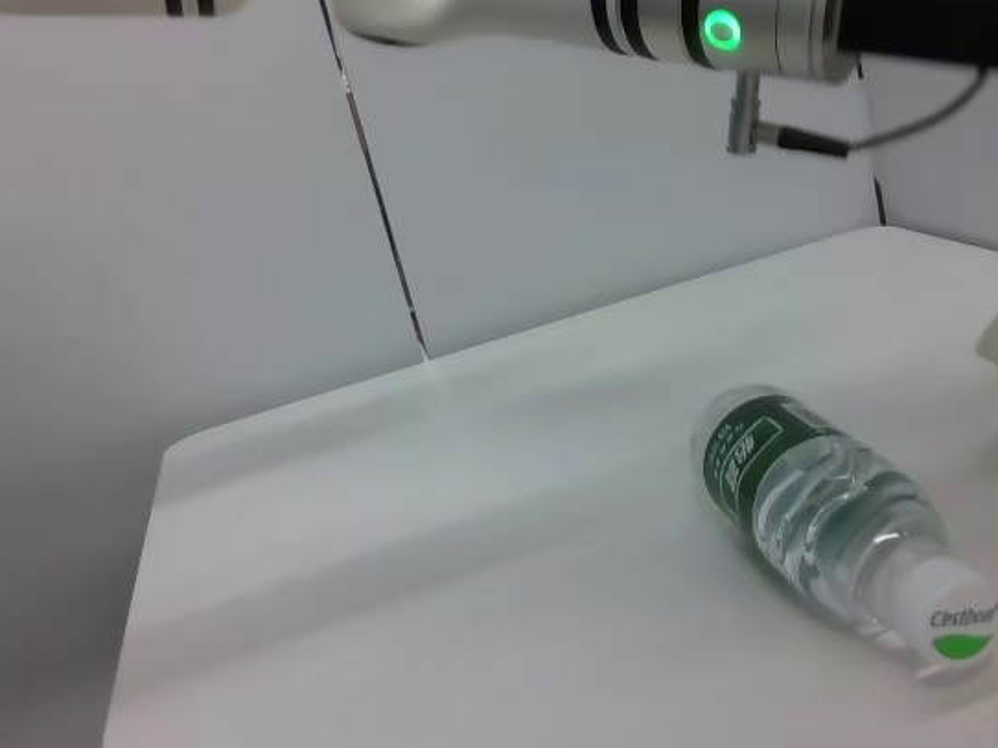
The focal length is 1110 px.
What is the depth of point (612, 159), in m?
0.863
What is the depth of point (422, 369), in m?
0.842
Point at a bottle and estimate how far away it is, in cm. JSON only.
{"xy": [829, 516], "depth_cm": 39.6}
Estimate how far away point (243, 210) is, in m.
0.797
